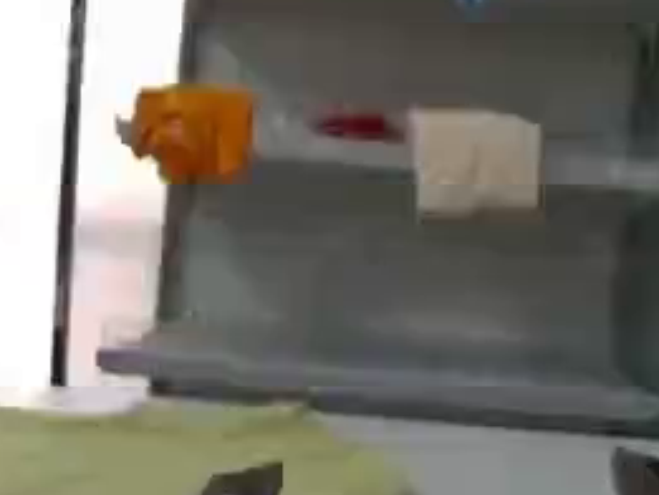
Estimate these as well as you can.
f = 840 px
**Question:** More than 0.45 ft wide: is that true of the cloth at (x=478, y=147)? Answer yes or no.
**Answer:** yes

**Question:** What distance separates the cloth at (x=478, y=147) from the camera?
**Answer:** 4.2 ft

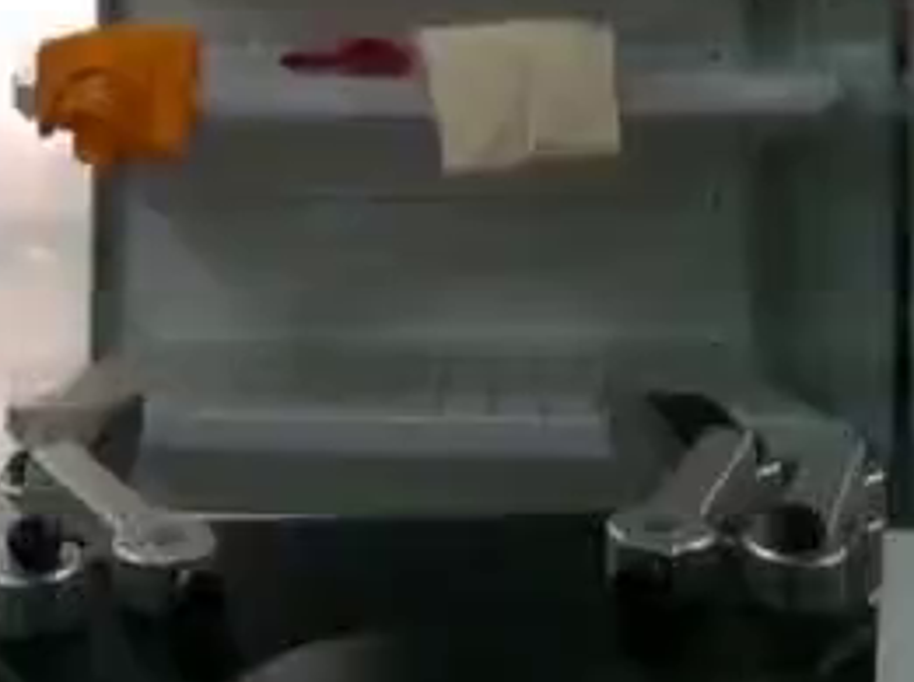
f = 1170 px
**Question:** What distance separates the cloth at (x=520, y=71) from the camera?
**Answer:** 4.0 ft

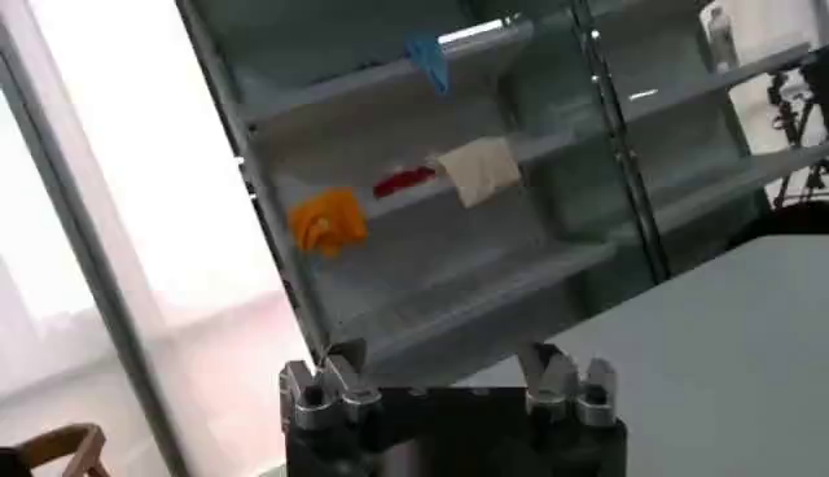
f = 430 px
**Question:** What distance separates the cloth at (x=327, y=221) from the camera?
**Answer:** 3.6 ft

